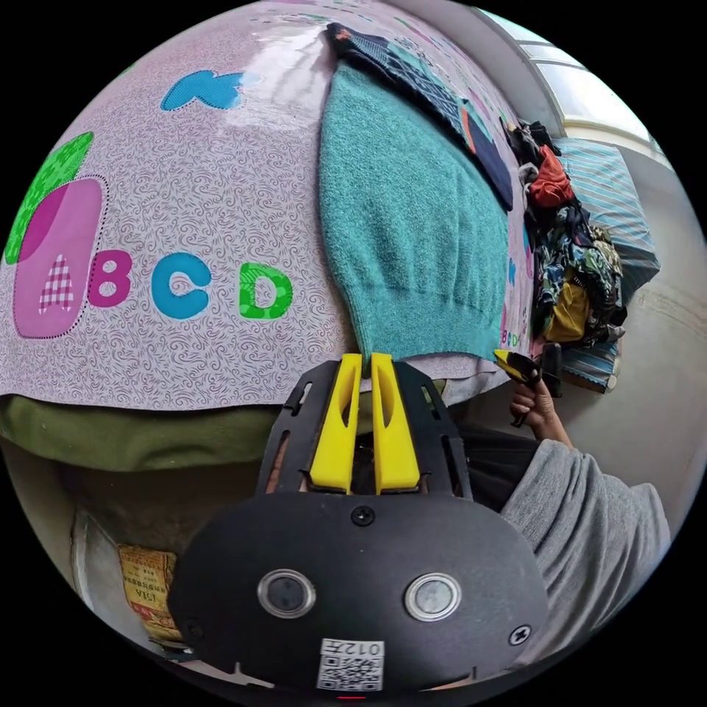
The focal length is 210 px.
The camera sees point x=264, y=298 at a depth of 0.134 m.
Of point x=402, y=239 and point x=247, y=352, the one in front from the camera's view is point x=247, y=352.
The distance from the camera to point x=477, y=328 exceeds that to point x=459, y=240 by 0.072 m.
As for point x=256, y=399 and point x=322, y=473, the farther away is point x=256, y=399.
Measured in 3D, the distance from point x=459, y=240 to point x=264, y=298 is 0.259 m.
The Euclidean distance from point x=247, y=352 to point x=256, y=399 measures 0.036 m.
